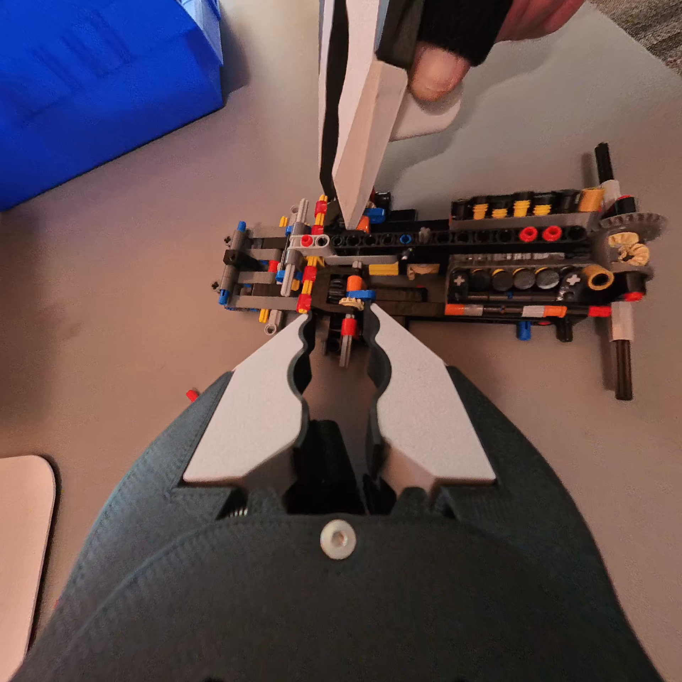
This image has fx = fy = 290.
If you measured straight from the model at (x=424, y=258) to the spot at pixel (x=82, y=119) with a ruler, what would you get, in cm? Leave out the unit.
29.7
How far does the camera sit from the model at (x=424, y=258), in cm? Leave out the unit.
13.7
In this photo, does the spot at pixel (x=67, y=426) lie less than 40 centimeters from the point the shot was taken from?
Yes
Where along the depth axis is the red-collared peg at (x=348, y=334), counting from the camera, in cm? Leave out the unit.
13.8
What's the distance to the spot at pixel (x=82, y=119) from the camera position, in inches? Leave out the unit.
9.0
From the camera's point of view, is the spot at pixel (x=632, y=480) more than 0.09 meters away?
Yes
